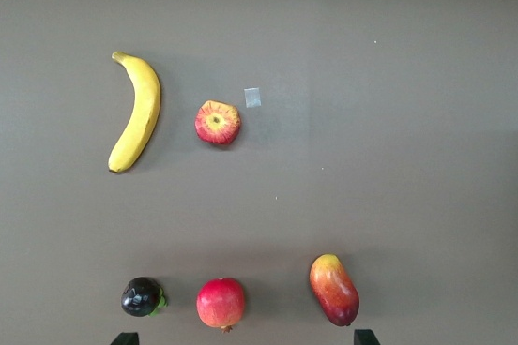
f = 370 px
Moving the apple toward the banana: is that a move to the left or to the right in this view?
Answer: left
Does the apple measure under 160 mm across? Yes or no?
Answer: Yes
